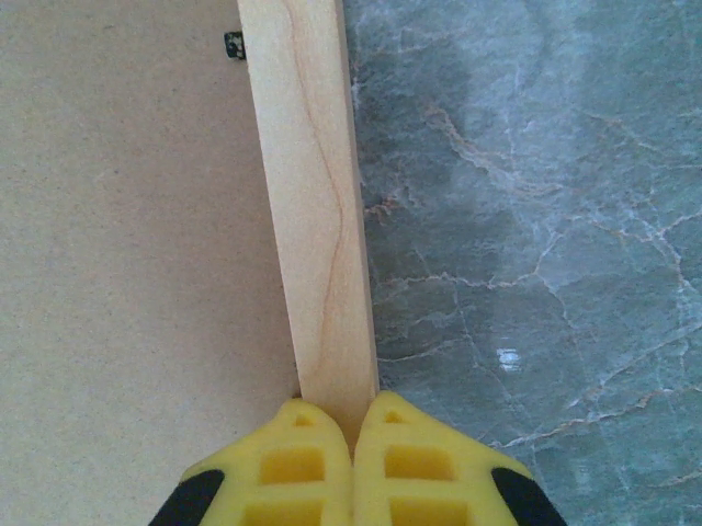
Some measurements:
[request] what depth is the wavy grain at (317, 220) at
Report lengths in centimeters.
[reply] 7.9 centimetres
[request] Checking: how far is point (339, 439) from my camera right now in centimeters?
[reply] 7.2 centimetres
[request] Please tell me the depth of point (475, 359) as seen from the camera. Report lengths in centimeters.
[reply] 9.9 centimetres
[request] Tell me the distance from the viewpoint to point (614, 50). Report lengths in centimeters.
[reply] 7.7 centimetres
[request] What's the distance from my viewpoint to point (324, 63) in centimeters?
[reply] 7.1 centimetres
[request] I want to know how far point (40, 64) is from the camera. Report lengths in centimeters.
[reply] 8.7 centimetres
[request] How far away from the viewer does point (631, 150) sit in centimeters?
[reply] 8.2 centimetres
